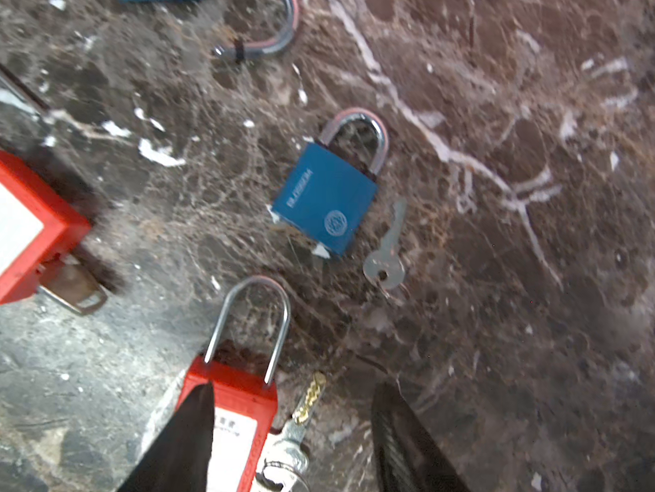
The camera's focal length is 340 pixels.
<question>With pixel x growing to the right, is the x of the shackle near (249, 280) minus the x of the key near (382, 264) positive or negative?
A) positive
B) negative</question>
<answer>B)</answer>
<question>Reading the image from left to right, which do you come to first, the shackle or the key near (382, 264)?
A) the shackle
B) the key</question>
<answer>A)</answer>
